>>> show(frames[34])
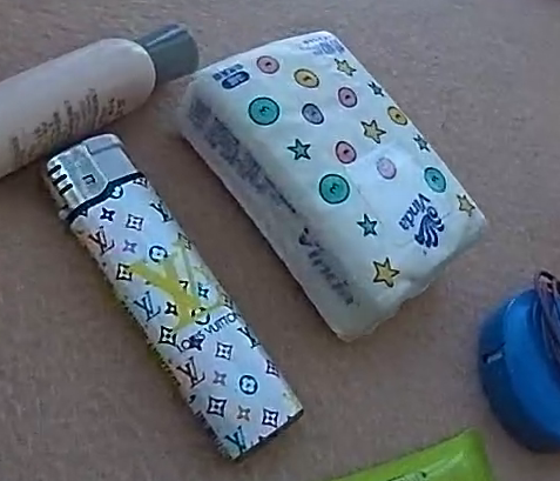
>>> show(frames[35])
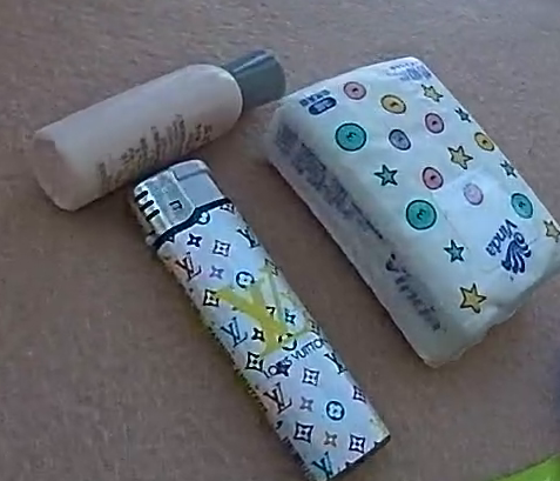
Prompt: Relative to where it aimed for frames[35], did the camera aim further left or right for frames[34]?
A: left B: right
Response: B

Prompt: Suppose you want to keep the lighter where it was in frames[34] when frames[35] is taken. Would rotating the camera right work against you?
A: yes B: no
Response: B

